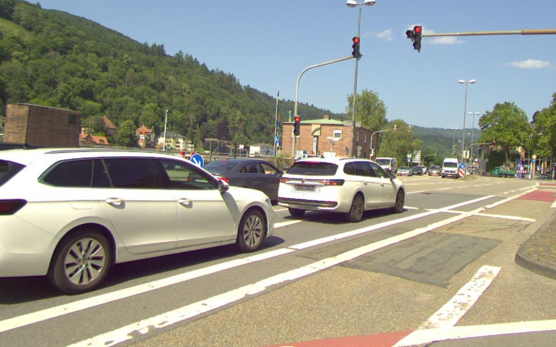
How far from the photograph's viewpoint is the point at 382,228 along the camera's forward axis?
376 inches

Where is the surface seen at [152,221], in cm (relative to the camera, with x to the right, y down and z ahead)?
(-152, 56, 559)

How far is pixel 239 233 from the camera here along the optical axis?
22.3 feet

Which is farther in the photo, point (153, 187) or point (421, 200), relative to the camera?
point (421, 200)

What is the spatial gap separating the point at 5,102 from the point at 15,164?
270 feet

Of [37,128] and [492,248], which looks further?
[37,128]

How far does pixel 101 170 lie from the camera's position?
5.13 metres

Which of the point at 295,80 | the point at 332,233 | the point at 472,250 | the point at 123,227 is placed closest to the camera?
the point at 123,227

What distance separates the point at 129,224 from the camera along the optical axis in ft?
17.3

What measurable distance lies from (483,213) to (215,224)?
31.3 feet

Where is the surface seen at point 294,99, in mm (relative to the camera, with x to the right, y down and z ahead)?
(731, -3271, 21184)

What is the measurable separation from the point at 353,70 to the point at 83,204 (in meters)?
23.7

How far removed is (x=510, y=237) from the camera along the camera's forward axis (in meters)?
9.09

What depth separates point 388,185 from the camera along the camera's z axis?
1274 cm

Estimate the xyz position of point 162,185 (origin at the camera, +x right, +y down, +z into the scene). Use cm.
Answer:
(-145, 14, 577)

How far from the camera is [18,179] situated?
175 inches

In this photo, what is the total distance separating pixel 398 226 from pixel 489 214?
444 centimetres

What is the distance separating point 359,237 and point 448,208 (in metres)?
6.52

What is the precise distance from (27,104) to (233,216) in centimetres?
8121

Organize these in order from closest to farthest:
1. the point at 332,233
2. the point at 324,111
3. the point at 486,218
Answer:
1. the point at 332,233
2. the point at 486,218
3. the point at 324,111

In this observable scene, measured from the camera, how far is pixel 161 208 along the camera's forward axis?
568 centimetres

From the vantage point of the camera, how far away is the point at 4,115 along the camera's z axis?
74.4 metres

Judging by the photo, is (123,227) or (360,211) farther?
(360,211)
